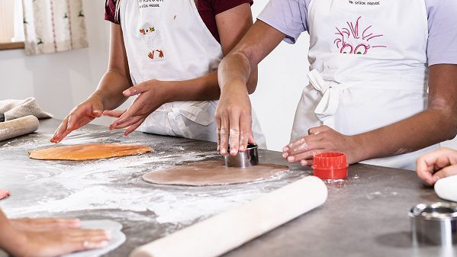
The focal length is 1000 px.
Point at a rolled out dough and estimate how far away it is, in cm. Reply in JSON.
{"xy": [212, 174], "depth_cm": 186.6}
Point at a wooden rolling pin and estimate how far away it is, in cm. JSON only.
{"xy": [233, 226], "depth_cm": 150.9}
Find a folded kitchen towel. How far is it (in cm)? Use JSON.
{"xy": [10, 110], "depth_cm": 272.0}
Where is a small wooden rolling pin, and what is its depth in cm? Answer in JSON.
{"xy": [1, 131], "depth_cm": 242.0}
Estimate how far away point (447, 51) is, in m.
1.989
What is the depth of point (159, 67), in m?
2.420
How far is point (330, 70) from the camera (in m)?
2.145
